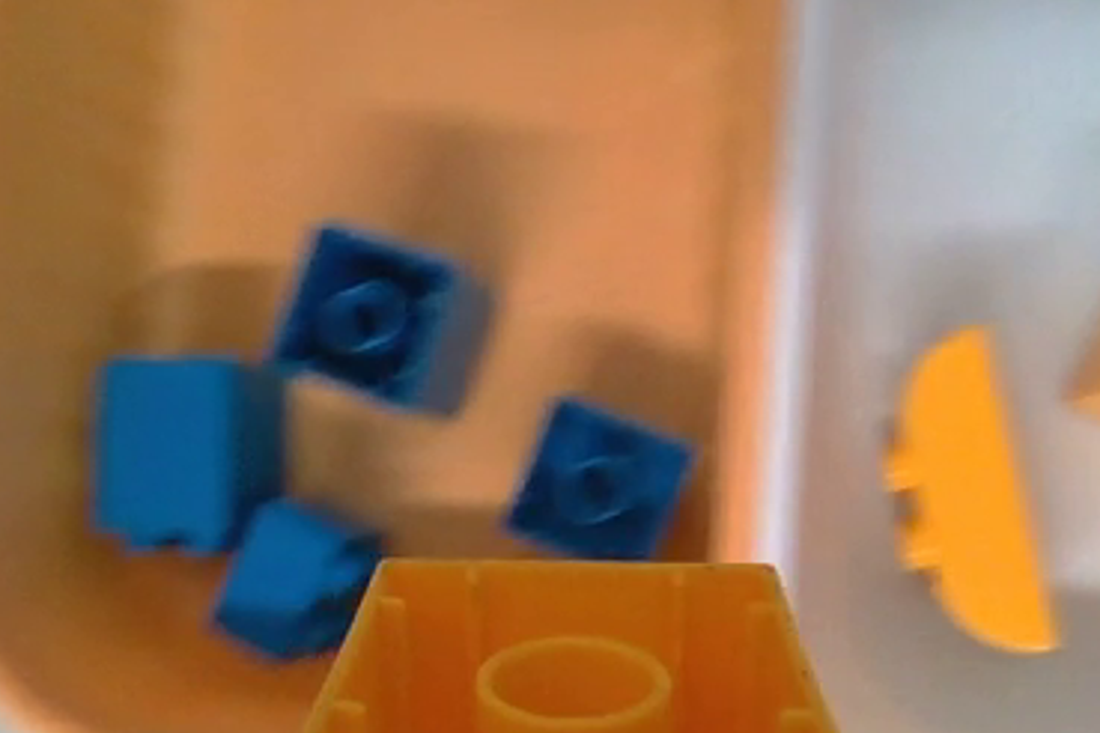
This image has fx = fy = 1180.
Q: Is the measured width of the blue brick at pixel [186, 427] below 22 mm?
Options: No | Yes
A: No
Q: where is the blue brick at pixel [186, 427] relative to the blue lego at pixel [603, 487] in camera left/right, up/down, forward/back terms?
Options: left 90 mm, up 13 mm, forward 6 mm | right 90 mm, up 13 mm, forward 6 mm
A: left 90 mm, up 13 mm, forward 6 mm
